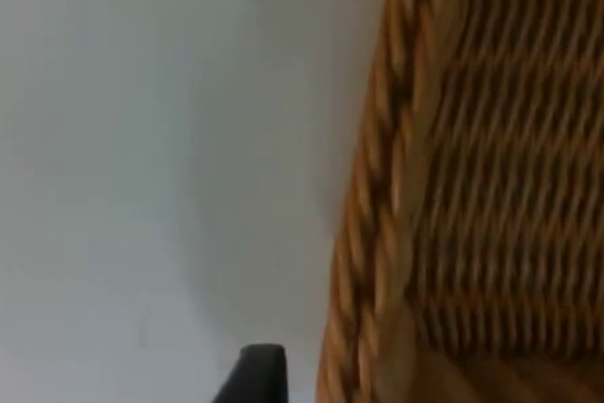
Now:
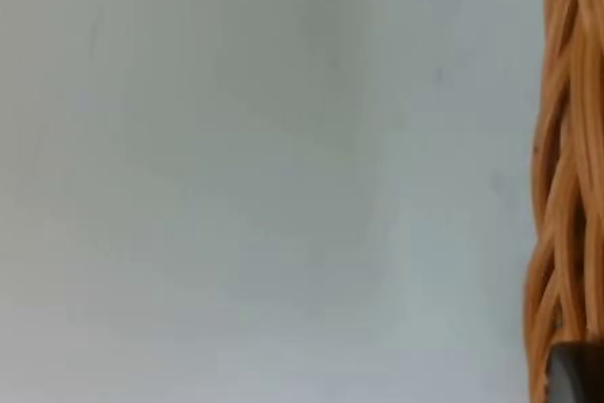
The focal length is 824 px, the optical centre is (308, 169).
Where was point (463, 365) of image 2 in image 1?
out of view
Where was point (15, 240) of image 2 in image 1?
out of view
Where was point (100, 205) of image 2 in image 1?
out of view
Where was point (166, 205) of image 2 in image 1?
out of view
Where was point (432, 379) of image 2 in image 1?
out of view
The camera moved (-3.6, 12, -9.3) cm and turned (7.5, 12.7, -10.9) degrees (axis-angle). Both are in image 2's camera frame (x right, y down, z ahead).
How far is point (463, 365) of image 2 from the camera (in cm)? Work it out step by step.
Same point in image 1: out of view, so can't triangulate
Depth by eye ≈ 39.3 cm
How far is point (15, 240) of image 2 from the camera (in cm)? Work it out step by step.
Same point in image 1: out of view, so can't triangulate
Depth by eye ≈ 31.6 cm
